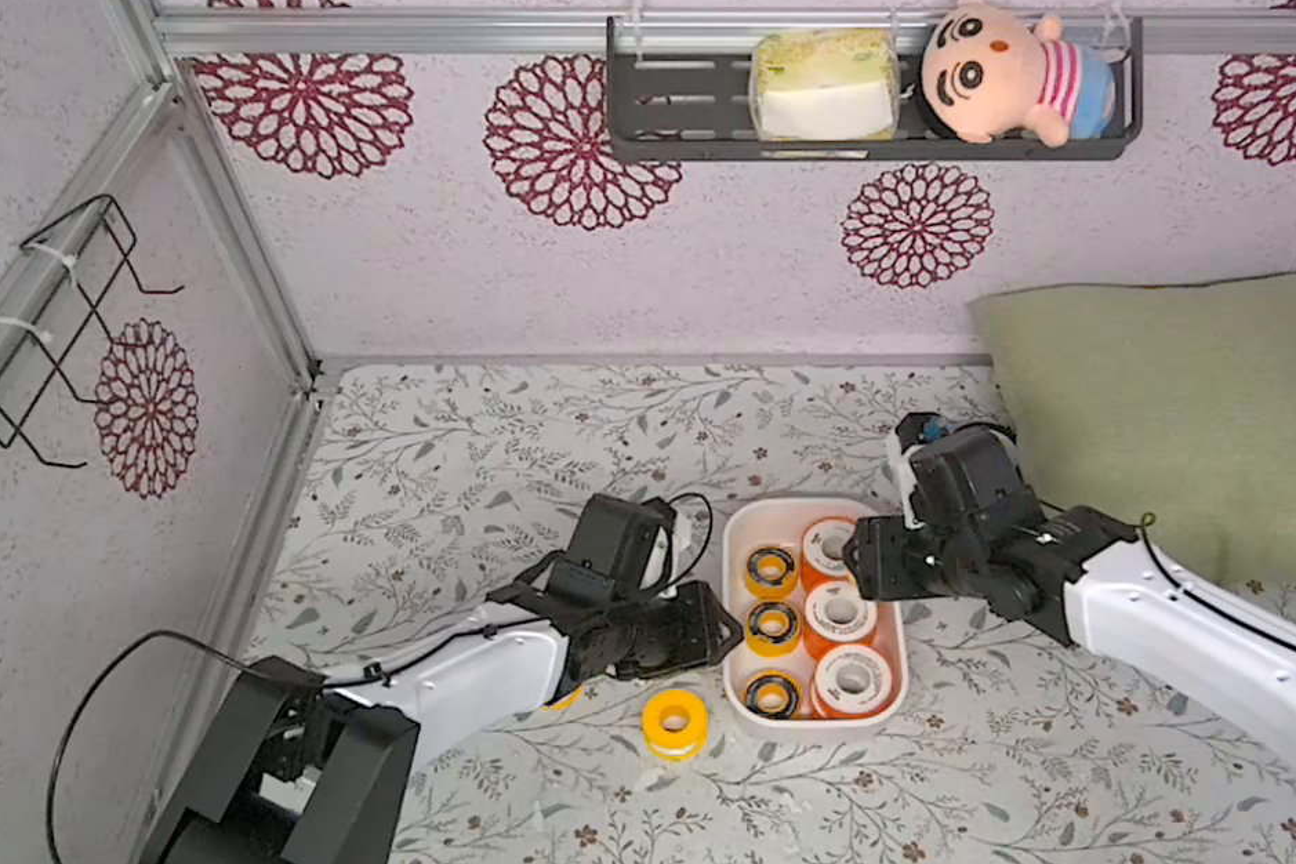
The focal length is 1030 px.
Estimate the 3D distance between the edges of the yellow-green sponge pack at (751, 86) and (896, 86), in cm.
12.9
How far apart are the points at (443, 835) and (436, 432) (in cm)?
47.0
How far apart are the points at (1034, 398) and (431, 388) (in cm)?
69.3
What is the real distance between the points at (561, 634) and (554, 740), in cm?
32.0
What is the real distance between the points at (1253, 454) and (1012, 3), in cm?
48.1
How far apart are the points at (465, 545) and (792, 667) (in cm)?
37.0
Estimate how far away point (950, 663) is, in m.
0.986
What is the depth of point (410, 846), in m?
0.878
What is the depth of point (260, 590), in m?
1.062
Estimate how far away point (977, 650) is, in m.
0.996
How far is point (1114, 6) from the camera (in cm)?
93.8
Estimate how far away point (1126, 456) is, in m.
0.973
